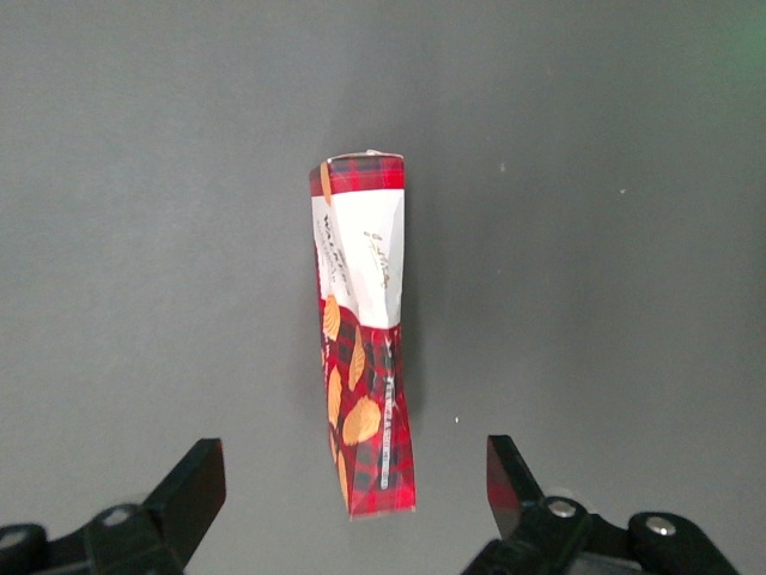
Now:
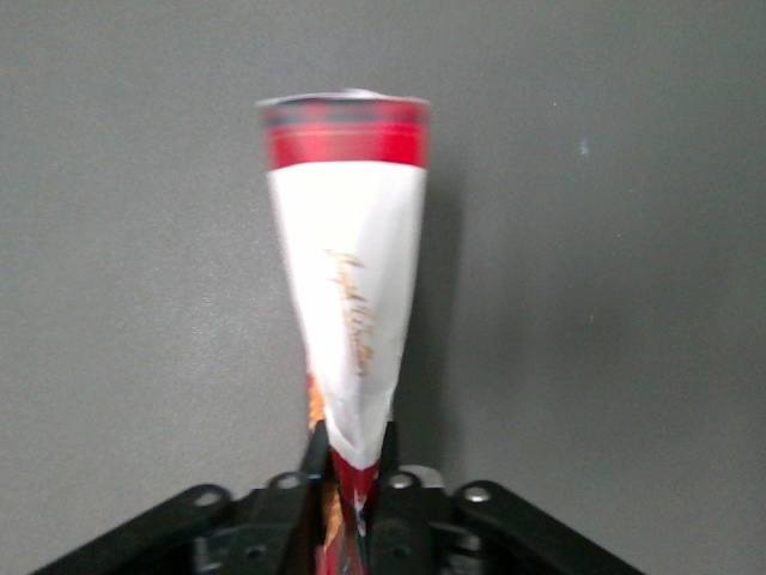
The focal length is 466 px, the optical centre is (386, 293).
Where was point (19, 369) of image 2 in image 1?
[133, 289]
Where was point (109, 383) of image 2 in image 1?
[194, 301]
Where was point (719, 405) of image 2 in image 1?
[567, 328]
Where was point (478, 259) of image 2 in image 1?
[434, 233]
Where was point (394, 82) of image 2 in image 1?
[391, 115]
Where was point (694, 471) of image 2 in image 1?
[549, 366]
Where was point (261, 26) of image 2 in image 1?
[308, 70]
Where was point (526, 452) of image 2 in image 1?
[454, 352]
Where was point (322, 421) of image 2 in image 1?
[355, 321]
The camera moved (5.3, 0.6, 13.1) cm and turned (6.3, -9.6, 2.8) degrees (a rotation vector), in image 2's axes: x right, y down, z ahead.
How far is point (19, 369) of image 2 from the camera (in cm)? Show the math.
Same point in image 1: (133, 289)
Lens distortion: small
Corrected for the turn = (133, 289) rotated by (-6.3, 9.6, -2.8) degrees = (227, 349)
Disparity in x = 227 - 19 = 208 px
Pixels from centre = 227 - 386 = -159 px
Depth = (focal length * move right - pixels from centre * move ahead) / disparity = (466 * 5.3 - (-159) * 13.1) / 208 = (2469.8 - (-2082.9)) / 208 = 4552.7 / 208 = 21.9 cm
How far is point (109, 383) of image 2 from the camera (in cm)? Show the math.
Same point in image 1: (194, 301)
Lens distortion: small
Corrected for the turn = (194, 301) rotated by (-6.3, 9.6, -2.8) degrees = (281, 358)
Disparity in x = 281 - 109 = 172 px
Pixels from centre = 281 - 386 = -105 px
Depth = (focal length * move right - pixels from centre * move ahead) / disparity = (466 * 5.3 - (-105) * 13.1) / 172 = (2469.8 - (-1375.5)) / 172 = 3845.3 / 172 = 22.4 cm
